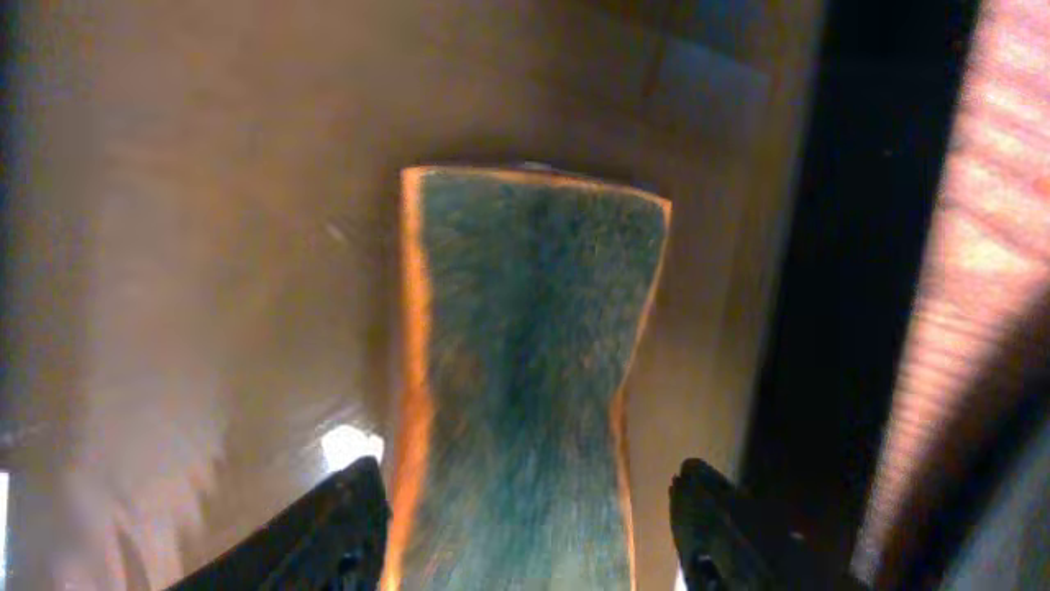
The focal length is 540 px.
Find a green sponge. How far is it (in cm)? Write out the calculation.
Pixel: (525, 378)
Edges: (406, 376), (621, 387)
Apparent span = √((621 - 406)² + (387 - 376)²) = 215 px
Physical span ≈ 4.1 cm
Distance = focal length · physical span / apparent span = 540 · 4.1 / 215 = 10.3 cm
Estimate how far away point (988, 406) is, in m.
0.14
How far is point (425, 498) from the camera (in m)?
0.10
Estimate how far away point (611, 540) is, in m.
0.10
